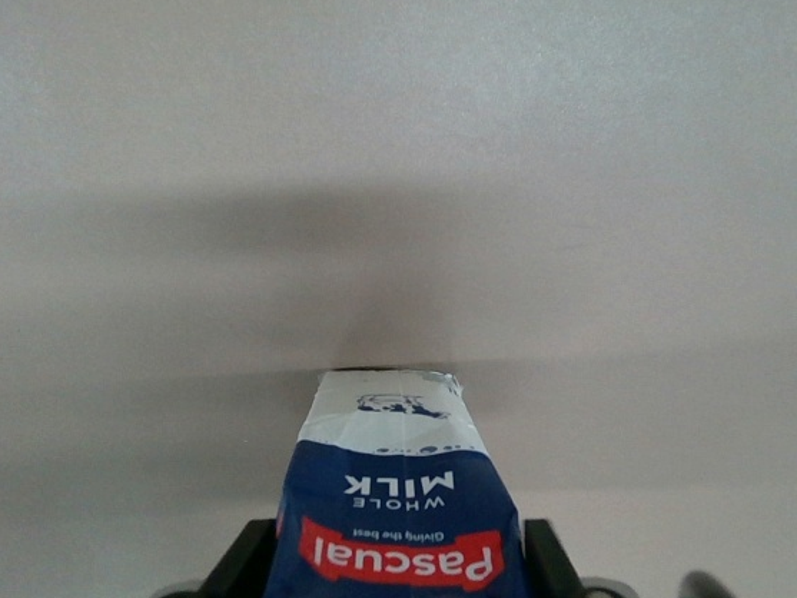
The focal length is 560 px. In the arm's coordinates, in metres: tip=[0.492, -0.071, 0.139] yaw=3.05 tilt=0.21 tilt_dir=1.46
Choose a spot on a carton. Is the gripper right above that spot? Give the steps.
Carton: at (397, 527)
Going straight down, the gripper lands at: (413, 363)
Gap right in the picture: about 0.003 m
Gap up in the picture: about 0.027 m (measured in the arm's xy plane; from this camera angle, the point appears below the landing spot)
Picture right, in the arm's axes = (cos(yaw), sin(yaw)) = (cos(3.05), sin(3.05)) = (-0.996, 0.091)
Picture up, in the arm's axes = (-sin(yaw), cos(yaw)) = (-0.091, -0.996)
Move = gap right * picture right + gap up * picture up = 0.003 * (-0.996, 0.091) + 0.027 * (-0.091, -0.996) = (-0.005, -0.027) m
Target = tip + move = (0.492, -0.071) + (-0.005, -0.027) = (0.487, -0.098) m
Distance to move = sqrt((-0.005)^2 + (-0.027)^2) = 0.027 m
Lined up (within 0.02 m)? 0.027 >= 0.02, so no
